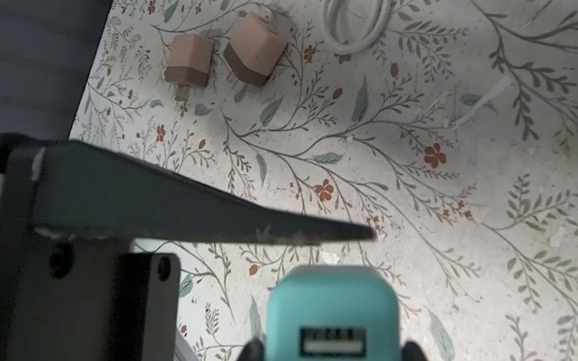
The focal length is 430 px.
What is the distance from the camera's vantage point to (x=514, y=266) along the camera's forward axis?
21.8 cm

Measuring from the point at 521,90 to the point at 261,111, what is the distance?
0.213m

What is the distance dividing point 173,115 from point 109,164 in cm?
37.8

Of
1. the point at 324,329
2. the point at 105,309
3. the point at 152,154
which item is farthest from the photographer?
the point at 152,154

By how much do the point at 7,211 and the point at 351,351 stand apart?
0.274ft

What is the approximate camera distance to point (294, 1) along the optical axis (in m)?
0.353

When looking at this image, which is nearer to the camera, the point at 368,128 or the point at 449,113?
the point at 449,113

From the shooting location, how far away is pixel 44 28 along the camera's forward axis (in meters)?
0.628

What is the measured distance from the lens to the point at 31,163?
110mm

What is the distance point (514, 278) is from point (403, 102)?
116mm

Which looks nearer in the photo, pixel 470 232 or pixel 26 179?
pixel 26 179

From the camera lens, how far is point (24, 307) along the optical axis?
107mm

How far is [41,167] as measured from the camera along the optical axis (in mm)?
109

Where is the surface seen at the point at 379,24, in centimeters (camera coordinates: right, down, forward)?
(6.3, -10.1, 28.3)

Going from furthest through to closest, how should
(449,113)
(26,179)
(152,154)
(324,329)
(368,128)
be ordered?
(152,154) > (368,128) > (449,113) > (26,179) > (324,329)

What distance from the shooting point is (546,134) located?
20.8 centimetres

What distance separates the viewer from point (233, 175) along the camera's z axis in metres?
0.391

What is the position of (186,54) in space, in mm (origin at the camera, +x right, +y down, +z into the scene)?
(-96, -115, 416)

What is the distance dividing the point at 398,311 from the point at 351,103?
231mm

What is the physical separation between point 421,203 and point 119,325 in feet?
0.574

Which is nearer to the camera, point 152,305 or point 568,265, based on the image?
point 152,305

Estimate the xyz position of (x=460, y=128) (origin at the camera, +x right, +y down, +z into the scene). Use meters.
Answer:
(0.100, -0.029, 0.242)

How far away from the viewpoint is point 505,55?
225 mm
